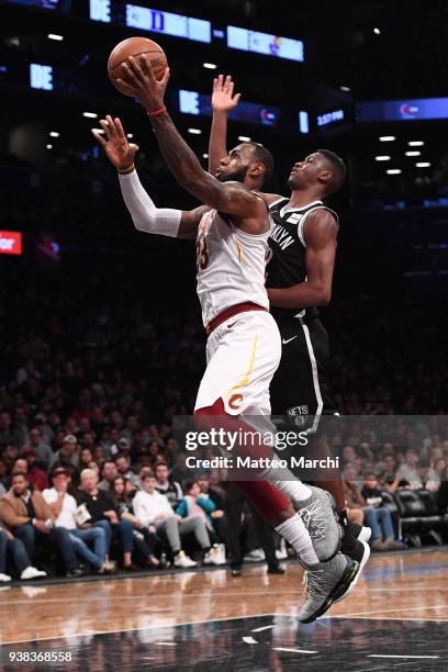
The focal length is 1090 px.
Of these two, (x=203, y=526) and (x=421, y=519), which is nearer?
(x=203, y=526)

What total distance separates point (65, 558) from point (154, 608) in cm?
293

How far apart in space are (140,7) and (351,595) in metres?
16.9

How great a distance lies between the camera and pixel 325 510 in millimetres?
5215

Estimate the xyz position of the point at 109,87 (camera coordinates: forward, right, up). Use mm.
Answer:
(25484, -2677, 5802)

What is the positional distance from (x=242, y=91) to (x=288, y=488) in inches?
985

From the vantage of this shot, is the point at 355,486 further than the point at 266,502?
Yes

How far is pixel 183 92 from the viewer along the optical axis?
2614cm

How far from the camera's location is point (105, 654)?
7.14 m

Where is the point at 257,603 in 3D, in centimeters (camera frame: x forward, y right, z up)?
(993, 30, -243)

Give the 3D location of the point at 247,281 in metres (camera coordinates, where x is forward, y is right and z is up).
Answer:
(5.33, 0.12, 0.27)

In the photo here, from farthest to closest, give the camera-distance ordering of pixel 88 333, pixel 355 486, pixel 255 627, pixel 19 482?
pixel 88 333 → pixel 355 486 → pixel 19 482 → pixel 255 627

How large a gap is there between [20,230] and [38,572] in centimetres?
1243

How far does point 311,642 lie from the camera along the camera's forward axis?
750 centimetres

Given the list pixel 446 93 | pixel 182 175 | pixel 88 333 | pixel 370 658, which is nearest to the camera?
pixel 182 175

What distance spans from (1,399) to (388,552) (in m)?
6.04

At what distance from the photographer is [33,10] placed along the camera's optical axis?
22578 millimetres

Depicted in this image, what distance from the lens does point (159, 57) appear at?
499 cm

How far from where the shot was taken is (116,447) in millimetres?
14984

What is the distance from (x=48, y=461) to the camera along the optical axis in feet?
47.1

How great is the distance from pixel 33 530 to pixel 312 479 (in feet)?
22.5

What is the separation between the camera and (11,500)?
1190 cm
